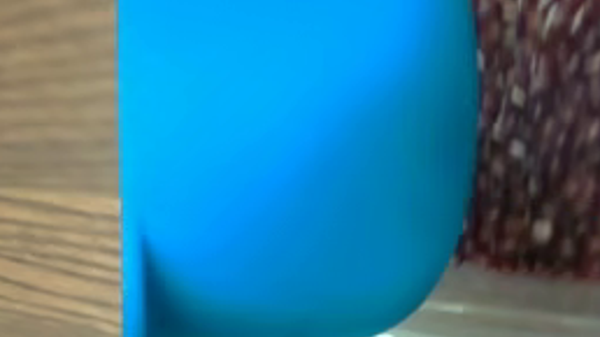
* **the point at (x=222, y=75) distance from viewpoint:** 8 centimetres
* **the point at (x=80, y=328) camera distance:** 30 centimetres
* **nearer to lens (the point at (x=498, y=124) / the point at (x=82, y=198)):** The point at (x=498, y=124)
